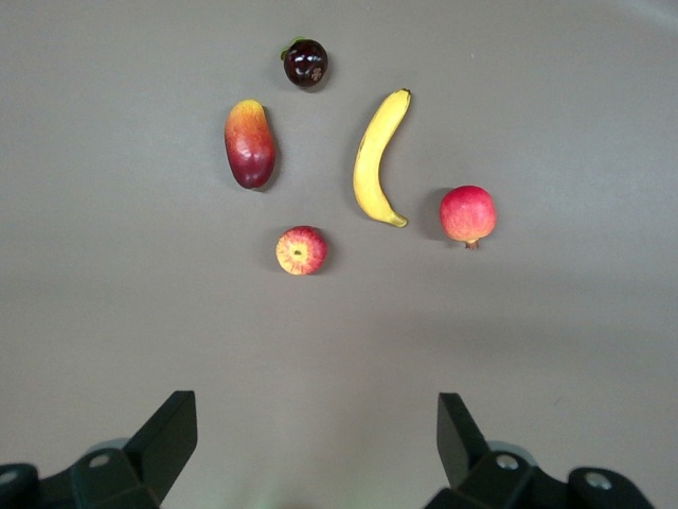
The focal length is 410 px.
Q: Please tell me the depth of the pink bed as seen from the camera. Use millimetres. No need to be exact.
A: I can't see the pink bed here.
Q: Relative to the apple at 301,250, how far back does the spot at 608,443 sit, in millimetres? No need to be exact.
A: Looks like 86 millimeters.
Q: Locate the banana with one point.
A: 373,159
Q: I want to know how far the spot at 175,50 is from the spot at 652,474. Use millimetres. No need to be exact.
A: Straight line: 991 millimeters.
